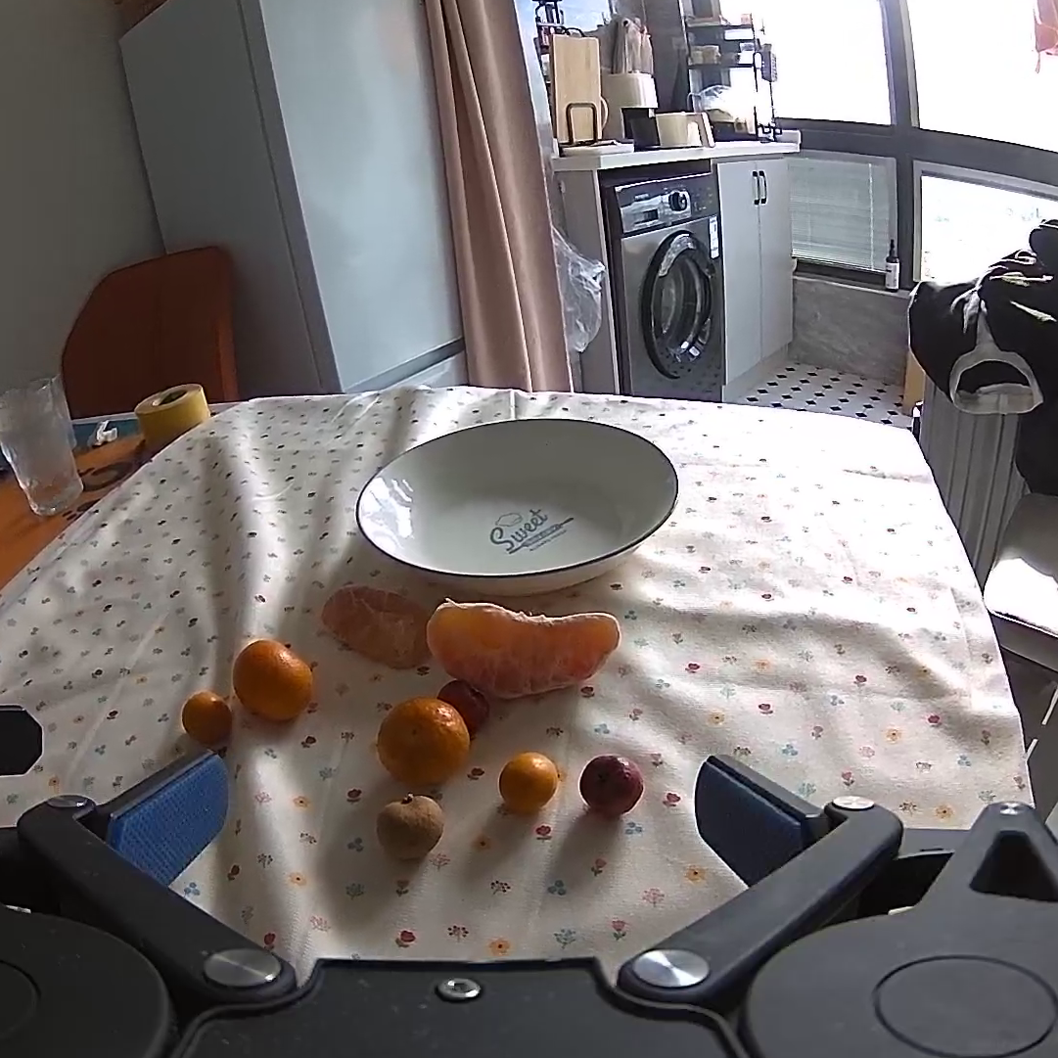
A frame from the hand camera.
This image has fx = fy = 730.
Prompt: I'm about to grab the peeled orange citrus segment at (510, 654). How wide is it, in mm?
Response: Roughly 41 mm

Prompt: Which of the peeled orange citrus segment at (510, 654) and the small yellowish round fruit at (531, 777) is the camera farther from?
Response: The peeled orange citrus segment

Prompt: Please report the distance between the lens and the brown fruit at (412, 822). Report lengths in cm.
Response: Roughly 28.3 cm

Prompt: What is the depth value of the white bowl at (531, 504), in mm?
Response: Roughly 507 mm

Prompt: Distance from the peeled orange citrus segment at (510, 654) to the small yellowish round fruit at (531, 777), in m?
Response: Roughly 0.070 m

